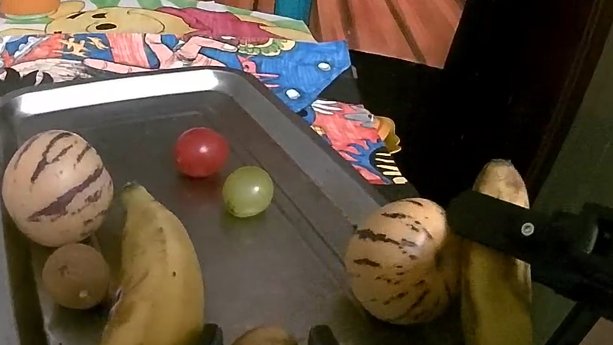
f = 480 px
Operator: Would the banana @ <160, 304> lead if the red cherry tomato @ <200, 152> and the banana got reeled in toward the camera together?
(a) no
(b) yes
Robot: b
Operator: Viewed upside down, would the banana look higher in the photo than the red cherry tomato @ <200, 152>?
(a) no
(b) yes
Robot: b
Operator: From the camera's view, is the claim 'the red cherry tomato @ <200, 152> is not left of the brown round fruit @ <77, 275>' mistaken?
(a) yes
(b) no
Robot: b
Operator: To slip past the banana without contact, should the gripper travel along the right or left part of the frame?
(a) left
(b) right
Robot: b
Operator: Which way, left or right, should the view swing so the shot moves off the red cherry tomato @ <200, 152> and onto the brown round fruit @ <77, 275>?
(a) right
(b) left
Robot: b
Operator: Would the horizontal pixel coordinate of the centre be smaller than that of the banana?
(a) no
(b) yes
Robot: a
